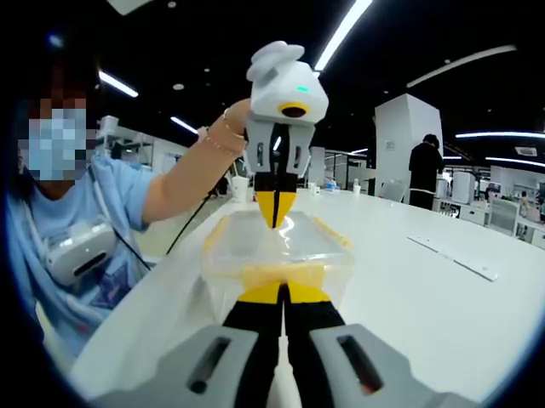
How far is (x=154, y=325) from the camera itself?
0.369 feet

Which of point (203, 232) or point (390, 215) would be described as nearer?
point (203, 232)

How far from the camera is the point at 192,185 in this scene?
0.946 ft

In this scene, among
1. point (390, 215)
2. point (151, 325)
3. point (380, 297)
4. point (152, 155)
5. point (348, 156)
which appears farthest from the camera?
point (348, 156)

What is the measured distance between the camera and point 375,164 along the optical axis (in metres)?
3.372

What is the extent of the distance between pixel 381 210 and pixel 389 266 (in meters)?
0.633

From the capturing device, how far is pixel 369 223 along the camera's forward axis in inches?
21.86

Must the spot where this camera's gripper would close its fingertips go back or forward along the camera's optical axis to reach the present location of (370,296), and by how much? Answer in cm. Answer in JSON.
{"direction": "forward", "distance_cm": 5.8}

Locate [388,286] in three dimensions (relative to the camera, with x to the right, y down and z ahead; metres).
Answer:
(0.148, 0.112, 0.201)

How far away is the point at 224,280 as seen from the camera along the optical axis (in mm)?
126

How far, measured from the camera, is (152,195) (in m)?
0.287

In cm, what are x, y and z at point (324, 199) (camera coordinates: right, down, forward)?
(26.4, -4.1, 111.0)

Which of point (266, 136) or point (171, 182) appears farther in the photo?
point (171, 182)

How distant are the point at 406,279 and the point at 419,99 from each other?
3.676m

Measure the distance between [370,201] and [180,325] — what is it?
3.922 feet

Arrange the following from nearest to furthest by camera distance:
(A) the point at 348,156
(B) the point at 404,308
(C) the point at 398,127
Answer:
(B) the point at 404,308, (C) the point at 398,127, (A) the point at 348,156

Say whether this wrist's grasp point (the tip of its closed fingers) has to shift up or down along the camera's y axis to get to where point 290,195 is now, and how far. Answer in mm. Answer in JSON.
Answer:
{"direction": "up", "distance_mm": 68}

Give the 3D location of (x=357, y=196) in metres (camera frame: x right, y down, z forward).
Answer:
(0.598, -0.074, 1.360)

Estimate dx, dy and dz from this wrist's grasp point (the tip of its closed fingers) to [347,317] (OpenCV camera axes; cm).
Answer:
(5.7, 6.2, 2.6)

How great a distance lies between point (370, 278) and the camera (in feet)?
0.749

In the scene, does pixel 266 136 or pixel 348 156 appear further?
pixel 348 156

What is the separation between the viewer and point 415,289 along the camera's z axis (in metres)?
0.180

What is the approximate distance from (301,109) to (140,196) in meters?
0.338

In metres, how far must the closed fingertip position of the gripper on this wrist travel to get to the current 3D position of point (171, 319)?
0.139

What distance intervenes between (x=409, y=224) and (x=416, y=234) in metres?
0.123

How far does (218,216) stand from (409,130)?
10.286ft
